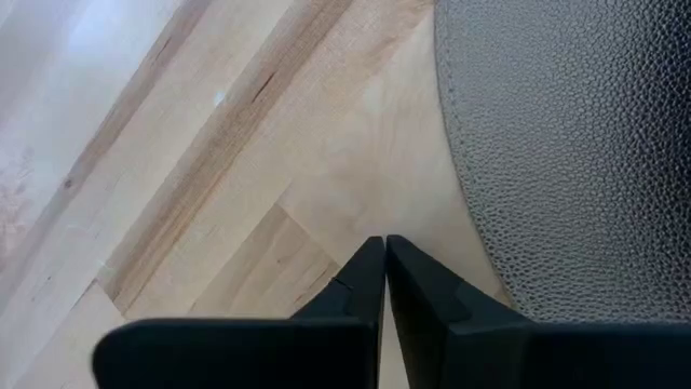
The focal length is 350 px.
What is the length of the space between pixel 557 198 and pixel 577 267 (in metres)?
0.020

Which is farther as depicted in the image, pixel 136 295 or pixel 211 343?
pixel 136 295

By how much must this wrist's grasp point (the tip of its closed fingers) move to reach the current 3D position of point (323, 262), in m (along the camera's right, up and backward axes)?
(-0.019, -0.002, -0.010)

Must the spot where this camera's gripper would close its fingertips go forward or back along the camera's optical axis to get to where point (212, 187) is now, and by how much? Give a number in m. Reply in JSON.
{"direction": "forward", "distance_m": 0.024}

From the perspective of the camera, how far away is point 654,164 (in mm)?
93

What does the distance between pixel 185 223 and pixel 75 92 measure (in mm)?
87

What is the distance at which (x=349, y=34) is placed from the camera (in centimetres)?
12.0

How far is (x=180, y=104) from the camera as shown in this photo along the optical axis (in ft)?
0.459

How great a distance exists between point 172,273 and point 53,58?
0.121m

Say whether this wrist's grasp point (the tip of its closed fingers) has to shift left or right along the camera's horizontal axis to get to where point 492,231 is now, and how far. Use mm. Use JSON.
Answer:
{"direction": "right", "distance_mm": 33}

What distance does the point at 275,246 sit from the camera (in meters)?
0.125

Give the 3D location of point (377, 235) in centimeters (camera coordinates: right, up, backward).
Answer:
(0.9, -1.1, -11.4)

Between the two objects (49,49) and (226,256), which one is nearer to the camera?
(226,256)

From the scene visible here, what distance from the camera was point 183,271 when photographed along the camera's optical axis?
13.6 cm

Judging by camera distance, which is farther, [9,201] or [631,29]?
[9,201]

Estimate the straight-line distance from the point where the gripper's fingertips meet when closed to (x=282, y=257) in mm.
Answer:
36

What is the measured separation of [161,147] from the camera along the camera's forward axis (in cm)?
14.2

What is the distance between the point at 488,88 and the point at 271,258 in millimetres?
91

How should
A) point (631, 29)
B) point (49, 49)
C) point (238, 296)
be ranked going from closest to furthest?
1. point (631, 29)
2. point (238, 296)
3. point (49, 49)

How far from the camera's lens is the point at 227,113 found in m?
0.133

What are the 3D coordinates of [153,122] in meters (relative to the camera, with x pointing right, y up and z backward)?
(-0.081, 0.032, -0.144)

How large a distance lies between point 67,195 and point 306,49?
0.419 feet

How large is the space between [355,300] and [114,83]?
151 millimetres

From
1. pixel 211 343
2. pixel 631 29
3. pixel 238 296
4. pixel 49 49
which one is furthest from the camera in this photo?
pixel 49 49

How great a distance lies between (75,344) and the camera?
15.1cm

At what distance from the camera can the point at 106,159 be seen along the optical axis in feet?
0.494

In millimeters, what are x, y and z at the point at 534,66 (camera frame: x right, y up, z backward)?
(55, 39, -102)
